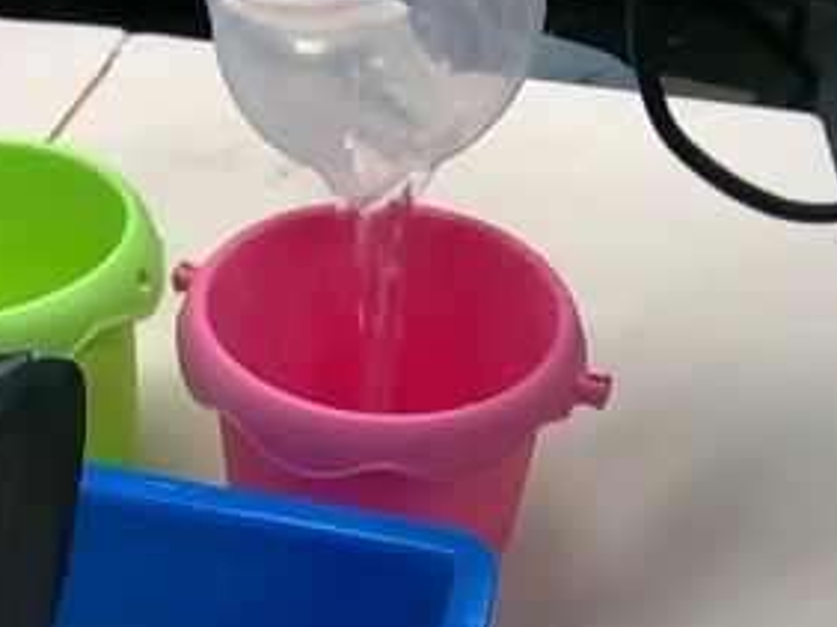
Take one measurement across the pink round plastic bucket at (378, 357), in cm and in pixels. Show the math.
True span: about 10.3 cm
Edge pixels: (181, 310), (576, 404)
Span in pixels = sqrt((576 - 181)^2 + (404 - 310)^2) = 406 px
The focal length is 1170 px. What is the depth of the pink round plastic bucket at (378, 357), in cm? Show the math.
Distance from the camera = focal length * true span / span in pixels = 1170 * 10.3 / 406 = 29.7 cm
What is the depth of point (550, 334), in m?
0.310
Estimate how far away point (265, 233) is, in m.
0.326
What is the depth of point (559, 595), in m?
0.349
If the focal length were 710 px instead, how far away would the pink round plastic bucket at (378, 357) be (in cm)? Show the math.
Distance from the camera = focal length * true span / span in pixels = 710 * 10.3 / 406 = 18.0 cm
